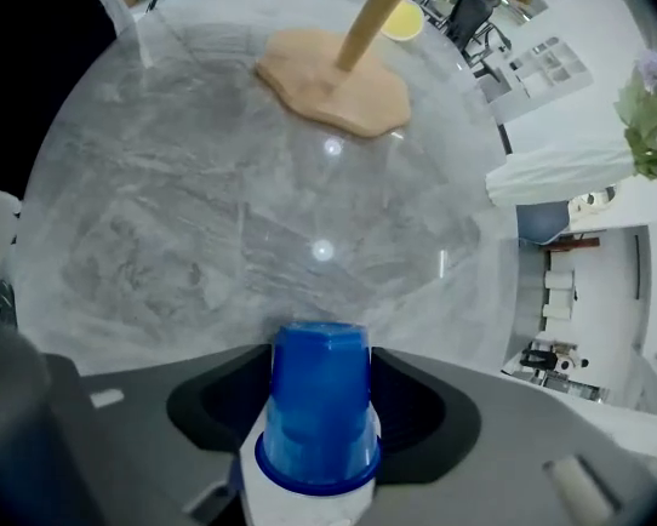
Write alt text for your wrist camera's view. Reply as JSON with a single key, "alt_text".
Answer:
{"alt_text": "Wide-angle view from a gripper over a grey marbled round table, with a cup between its jaws and a wooden stand near the far edge."}
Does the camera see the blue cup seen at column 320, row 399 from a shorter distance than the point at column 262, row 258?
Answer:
yes
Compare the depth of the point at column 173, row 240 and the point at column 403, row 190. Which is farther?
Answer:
the point at column 403, row 190
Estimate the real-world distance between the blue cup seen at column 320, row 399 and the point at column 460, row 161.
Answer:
roughly 11.3 inches
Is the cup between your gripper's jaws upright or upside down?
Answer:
upside down
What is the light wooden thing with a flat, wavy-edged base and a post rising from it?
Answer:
a wooden stand
